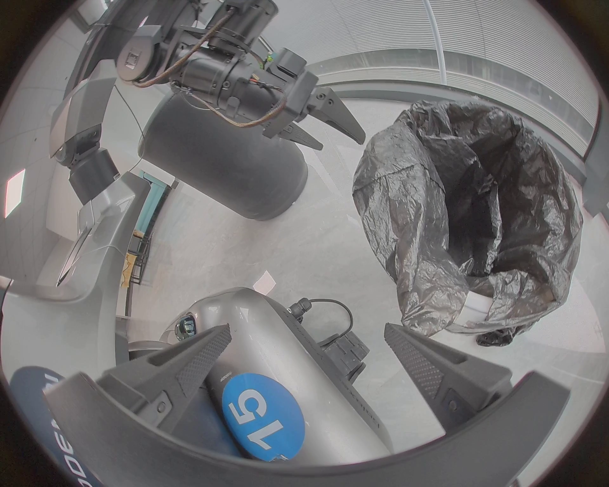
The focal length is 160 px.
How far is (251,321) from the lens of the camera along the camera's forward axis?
0.180m

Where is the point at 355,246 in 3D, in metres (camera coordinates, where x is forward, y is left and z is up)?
(0.374, -0.121, -0.004)

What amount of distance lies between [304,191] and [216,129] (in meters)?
0.312

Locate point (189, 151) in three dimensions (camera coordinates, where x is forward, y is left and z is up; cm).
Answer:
(28.8, 25.1, 20.4)

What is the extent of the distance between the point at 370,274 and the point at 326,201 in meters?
0.237

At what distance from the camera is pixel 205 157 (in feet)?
1.024

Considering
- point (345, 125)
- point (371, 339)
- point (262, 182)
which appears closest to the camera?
point (345, 125)

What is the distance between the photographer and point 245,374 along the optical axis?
0.471ft

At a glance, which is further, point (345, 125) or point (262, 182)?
point (262, 182)

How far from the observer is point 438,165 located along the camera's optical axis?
149mm

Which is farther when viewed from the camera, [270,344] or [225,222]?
[225,222]

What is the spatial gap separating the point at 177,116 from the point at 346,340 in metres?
0.520

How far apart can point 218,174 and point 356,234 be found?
0.366 metres

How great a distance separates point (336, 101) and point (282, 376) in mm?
272

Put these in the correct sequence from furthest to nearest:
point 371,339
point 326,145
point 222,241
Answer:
point 222,241 → point 326,145 → point 371,339

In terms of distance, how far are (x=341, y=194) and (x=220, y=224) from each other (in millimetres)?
626

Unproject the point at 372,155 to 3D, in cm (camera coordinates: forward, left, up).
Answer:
(14.5, -6.8, 8.8)

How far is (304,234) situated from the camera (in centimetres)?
46.6

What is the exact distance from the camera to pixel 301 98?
4.62 inches

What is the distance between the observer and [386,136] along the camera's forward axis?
0.140m

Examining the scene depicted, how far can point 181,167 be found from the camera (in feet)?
1.032

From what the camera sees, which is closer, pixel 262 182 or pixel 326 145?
pixel 262 182

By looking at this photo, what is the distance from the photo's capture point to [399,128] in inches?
5.41
